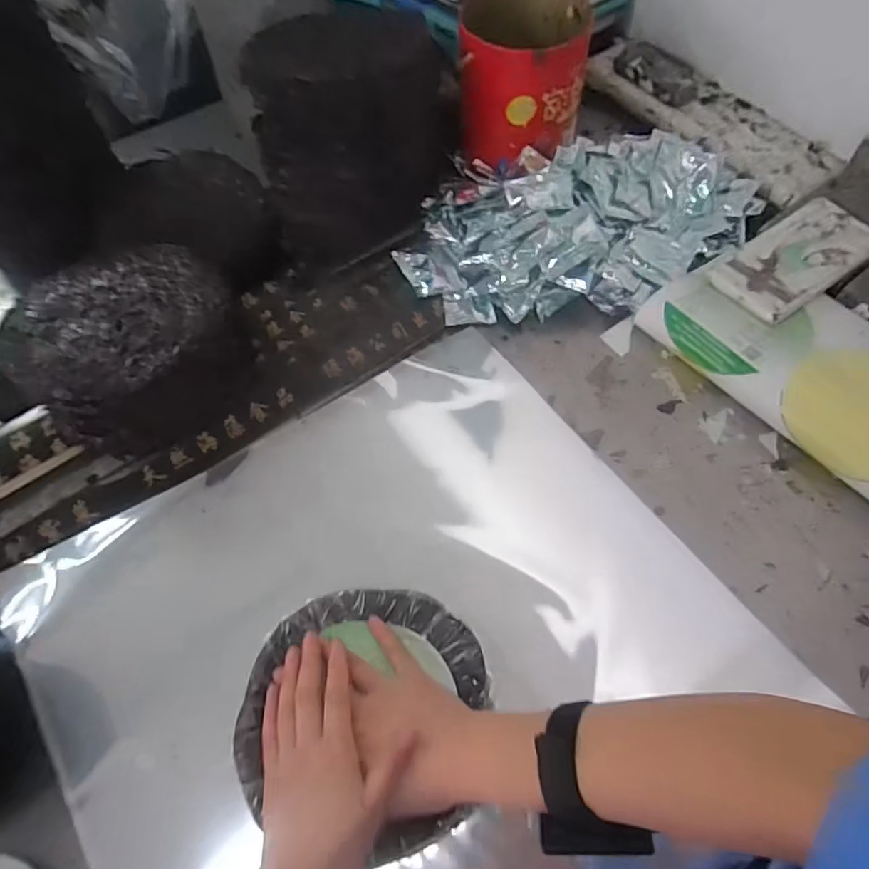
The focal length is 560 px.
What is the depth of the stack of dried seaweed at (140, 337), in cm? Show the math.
Edge pixels: (0, 350), (253, 350)
Actual size: about 26.2 cm
Apparent size = 253 - 0 = 253 px
Distance from the camera = focal length * actual size / apparent size = 560 * 26.2 / 253 = 58.0 cm
